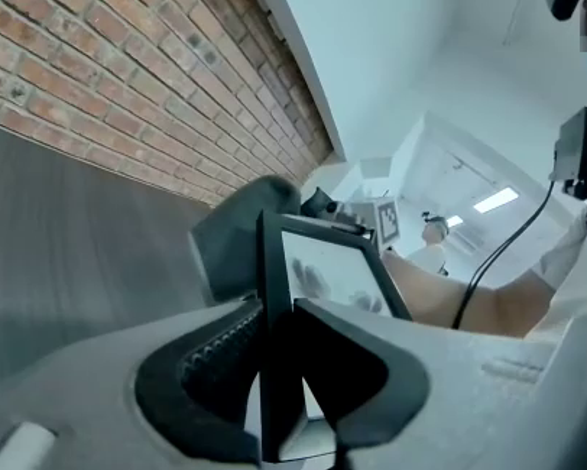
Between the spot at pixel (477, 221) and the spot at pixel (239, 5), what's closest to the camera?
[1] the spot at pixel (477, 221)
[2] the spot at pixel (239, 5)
2

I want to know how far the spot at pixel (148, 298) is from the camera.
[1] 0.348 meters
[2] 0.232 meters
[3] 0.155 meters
1

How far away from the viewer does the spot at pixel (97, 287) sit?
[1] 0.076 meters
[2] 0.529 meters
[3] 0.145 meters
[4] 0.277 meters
4

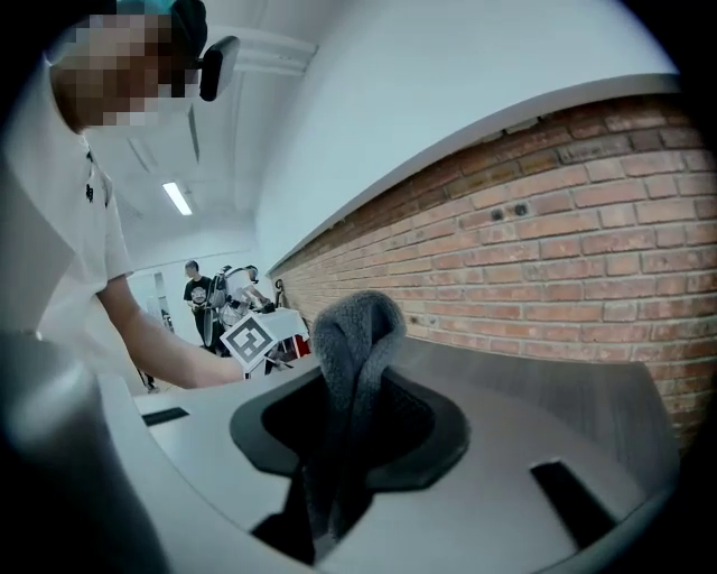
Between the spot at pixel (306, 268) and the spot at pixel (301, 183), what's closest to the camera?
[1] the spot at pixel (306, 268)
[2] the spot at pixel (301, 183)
2

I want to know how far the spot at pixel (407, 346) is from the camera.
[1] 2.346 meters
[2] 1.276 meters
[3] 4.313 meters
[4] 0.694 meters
4

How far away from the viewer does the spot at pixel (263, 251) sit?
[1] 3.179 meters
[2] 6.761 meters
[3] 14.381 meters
1

